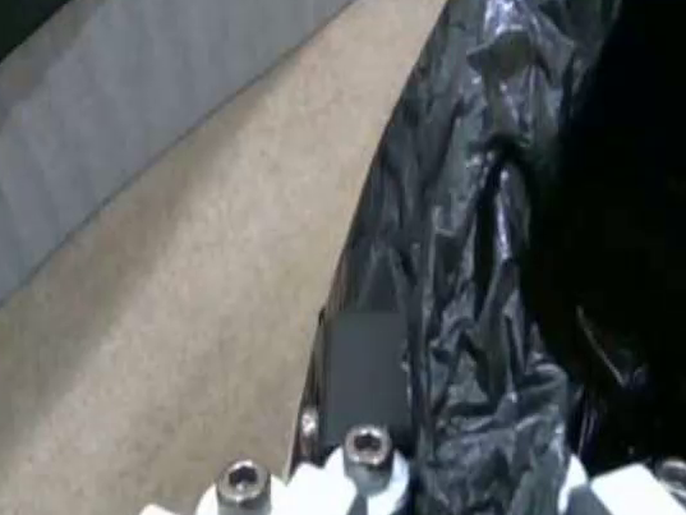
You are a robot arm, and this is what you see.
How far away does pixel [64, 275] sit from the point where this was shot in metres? 0.590m
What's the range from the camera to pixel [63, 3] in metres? 0.488m
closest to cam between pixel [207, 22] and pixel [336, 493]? pixel [336, 493]
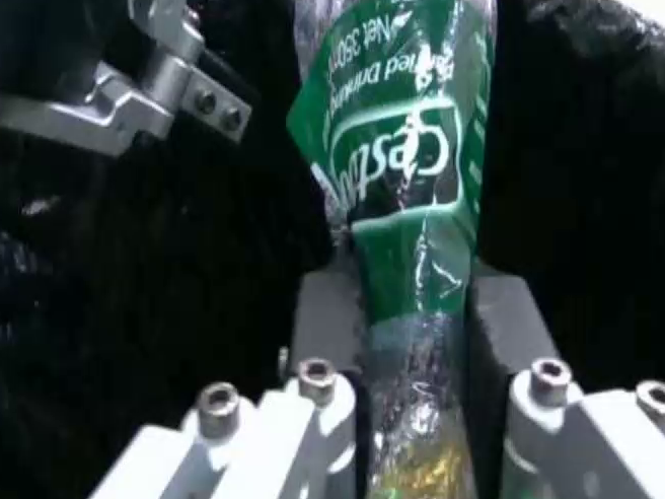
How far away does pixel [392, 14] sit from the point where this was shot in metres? 0.121m
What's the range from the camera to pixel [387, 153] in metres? 0.118m
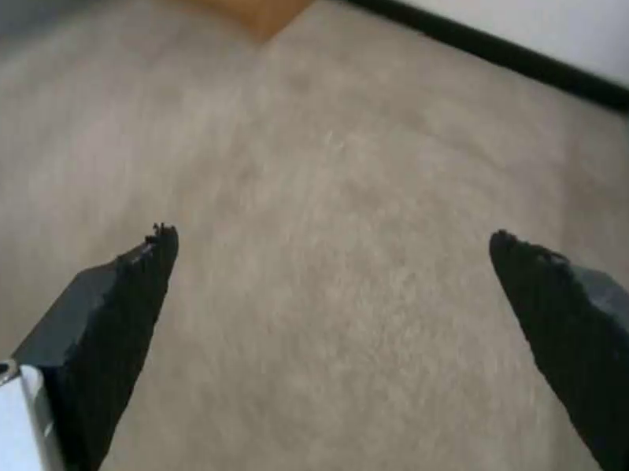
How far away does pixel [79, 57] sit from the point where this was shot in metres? 0.784m
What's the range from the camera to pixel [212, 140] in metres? 0.683m
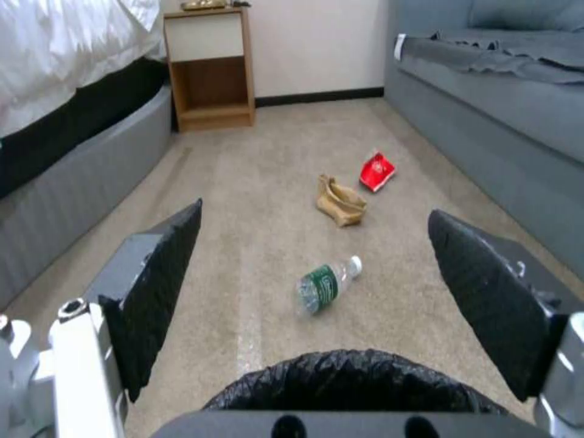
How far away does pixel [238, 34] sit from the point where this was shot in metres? 1.447m
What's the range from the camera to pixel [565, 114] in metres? 0.630m
